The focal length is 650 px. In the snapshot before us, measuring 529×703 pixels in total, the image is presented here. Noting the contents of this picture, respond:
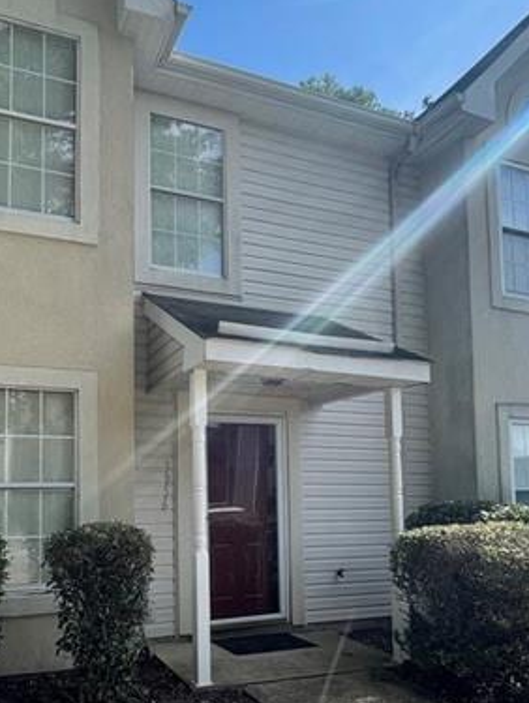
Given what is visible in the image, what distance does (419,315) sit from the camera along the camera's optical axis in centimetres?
944

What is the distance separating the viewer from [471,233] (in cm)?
911

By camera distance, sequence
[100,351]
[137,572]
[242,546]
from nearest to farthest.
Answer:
[137,572] < [100,351] < [242,546]

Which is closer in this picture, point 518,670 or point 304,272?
point 518,670

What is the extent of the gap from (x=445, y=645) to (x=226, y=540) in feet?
9.30

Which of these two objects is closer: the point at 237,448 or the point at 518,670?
the point at 518,670

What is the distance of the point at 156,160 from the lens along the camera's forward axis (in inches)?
311

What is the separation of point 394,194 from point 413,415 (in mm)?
3040

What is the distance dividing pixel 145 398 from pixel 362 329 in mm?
3286

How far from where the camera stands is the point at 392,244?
31.0 feet

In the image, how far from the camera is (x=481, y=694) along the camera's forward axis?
501cm

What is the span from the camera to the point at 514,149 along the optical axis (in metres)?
9.76

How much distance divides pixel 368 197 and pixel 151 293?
360cm

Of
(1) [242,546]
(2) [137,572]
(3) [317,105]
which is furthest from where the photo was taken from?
(3) [317,105]

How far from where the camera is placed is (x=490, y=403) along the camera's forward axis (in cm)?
868

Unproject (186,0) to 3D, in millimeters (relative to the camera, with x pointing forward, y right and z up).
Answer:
(7034, -814, 3339)

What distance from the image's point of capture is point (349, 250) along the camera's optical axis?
357 inches

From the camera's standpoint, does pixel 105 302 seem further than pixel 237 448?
No

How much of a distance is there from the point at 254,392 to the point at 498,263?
151 inches

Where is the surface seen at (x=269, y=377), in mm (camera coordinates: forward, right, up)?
(6740, 25, -310)

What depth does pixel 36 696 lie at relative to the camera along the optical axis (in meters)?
4.61

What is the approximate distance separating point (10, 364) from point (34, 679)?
9.08 feet

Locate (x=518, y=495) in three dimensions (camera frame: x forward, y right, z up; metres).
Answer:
(8.66, 3.31, -1.95)
